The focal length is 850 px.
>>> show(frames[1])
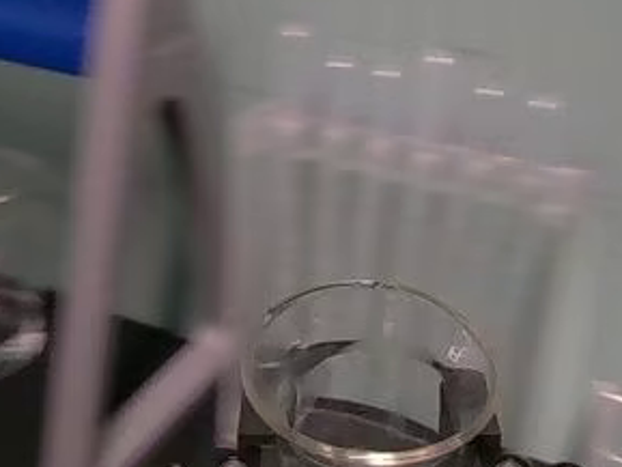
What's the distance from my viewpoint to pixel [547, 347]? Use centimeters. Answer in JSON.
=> {"answer_cm": 45.2}
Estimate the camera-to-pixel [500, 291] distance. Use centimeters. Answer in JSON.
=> {"answer_cm": 42.1}
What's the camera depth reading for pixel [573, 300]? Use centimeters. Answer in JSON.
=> {"answer_cm": 43.5}
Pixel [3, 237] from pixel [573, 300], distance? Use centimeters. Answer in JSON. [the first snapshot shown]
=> {"answer_cm": 31.0}
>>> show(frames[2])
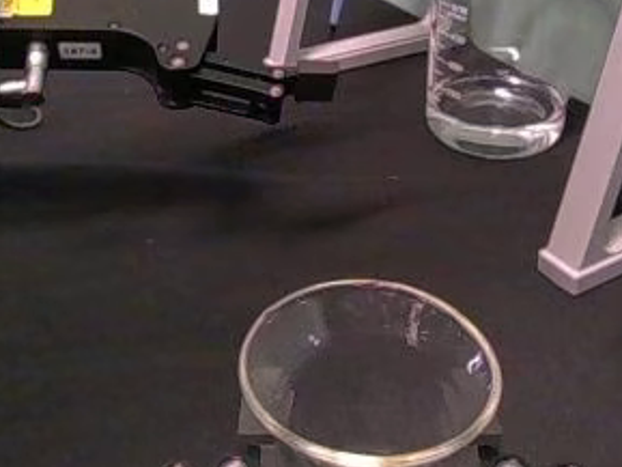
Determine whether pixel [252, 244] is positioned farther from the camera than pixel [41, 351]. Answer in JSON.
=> {"answer": true}
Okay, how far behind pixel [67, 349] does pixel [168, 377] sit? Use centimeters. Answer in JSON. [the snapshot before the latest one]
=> {"answer_cm": 10.0}
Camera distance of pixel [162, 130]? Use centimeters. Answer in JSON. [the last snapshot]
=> {"answer_cm": 54.0}
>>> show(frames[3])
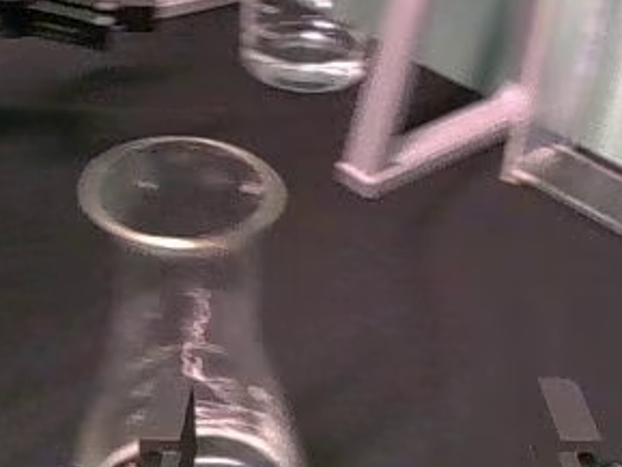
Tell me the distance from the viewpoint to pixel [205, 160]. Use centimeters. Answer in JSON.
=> {"answer_cm": 22.9}
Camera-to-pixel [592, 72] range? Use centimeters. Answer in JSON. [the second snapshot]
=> {"answer_cm": 56.0}
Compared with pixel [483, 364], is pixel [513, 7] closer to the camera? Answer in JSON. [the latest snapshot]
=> {"answer": false}
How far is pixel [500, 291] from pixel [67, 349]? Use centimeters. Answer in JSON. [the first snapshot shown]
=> {"answer_cm": 20.8}
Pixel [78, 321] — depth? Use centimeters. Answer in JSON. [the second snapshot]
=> {"answer_cm": 38.9}
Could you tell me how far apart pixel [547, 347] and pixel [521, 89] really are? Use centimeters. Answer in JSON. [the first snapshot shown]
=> {"answer_cm": 14.0}
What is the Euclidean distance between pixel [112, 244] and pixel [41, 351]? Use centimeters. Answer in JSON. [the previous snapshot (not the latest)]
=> {"answer_cm": 8.0}
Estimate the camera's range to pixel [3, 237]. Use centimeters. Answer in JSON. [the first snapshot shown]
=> {"answer_cm": 47.8}
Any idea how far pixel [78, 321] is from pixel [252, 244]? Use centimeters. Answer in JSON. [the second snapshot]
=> {"answer_cm": 9.4}
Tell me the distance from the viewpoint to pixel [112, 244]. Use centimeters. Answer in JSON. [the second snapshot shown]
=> {"answer_cm": 43.7}
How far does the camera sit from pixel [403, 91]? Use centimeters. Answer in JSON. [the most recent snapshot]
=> {"answer_cm": 44.8}
